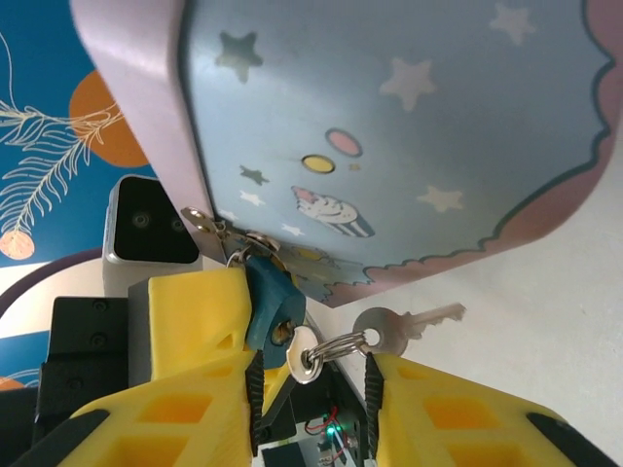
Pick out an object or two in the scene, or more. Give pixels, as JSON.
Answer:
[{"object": "single ring", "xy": [313, 353]}]

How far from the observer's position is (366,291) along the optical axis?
0.12 metres

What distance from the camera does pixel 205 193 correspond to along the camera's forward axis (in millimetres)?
98

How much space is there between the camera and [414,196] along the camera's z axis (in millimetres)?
65

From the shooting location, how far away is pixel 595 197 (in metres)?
0.13

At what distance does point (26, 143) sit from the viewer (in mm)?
588

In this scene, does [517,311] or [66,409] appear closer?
[66,409]

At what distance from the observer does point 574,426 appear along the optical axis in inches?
5.76

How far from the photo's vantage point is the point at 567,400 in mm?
148

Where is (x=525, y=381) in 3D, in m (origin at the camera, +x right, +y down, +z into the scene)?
(0.096, 0.066, 0.168)

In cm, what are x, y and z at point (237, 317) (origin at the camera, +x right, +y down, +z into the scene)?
(-2.0, 2.3, 10.6)

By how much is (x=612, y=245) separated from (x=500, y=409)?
0.306 ft

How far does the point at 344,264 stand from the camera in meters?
0.11

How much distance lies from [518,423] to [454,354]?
17.0 cm

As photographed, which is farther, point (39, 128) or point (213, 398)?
point (39, 128)

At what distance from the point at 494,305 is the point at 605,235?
66mm

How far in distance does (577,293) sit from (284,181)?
0.12m

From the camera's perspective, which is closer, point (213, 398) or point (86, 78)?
point (213, 398)
